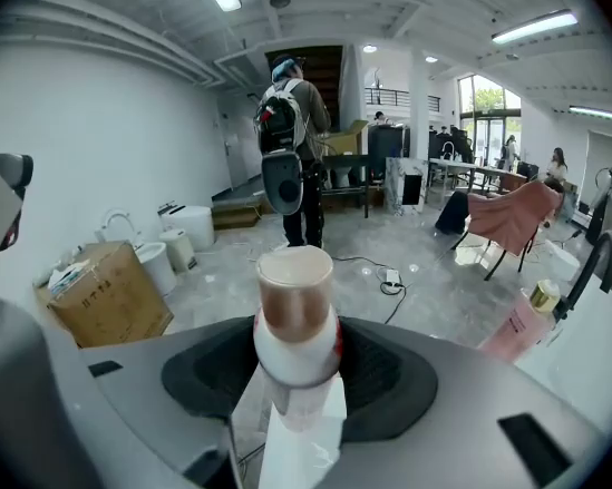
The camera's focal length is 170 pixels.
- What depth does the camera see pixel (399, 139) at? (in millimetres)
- 2340 mm
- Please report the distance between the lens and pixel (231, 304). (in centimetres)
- 113.4 cm
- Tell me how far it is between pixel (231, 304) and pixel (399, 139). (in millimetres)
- 3288 mm
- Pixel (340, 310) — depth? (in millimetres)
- 1056 mm
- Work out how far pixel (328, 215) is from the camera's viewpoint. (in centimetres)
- 250.2 cm
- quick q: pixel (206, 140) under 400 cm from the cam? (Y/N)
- Y
